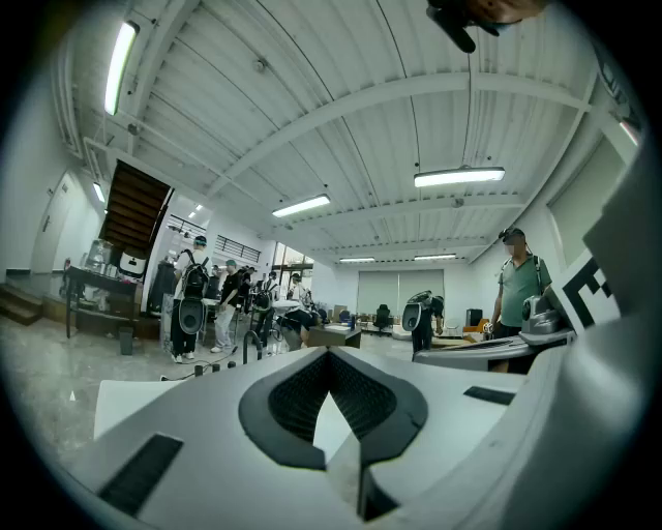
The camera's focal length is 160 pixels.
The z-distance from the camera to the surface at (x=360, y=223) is 338 cm.
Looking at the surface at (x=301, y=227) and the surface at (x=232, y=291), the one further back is the surface at (x=301, y=227).
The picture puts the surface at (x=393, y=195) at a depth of 236 cm.
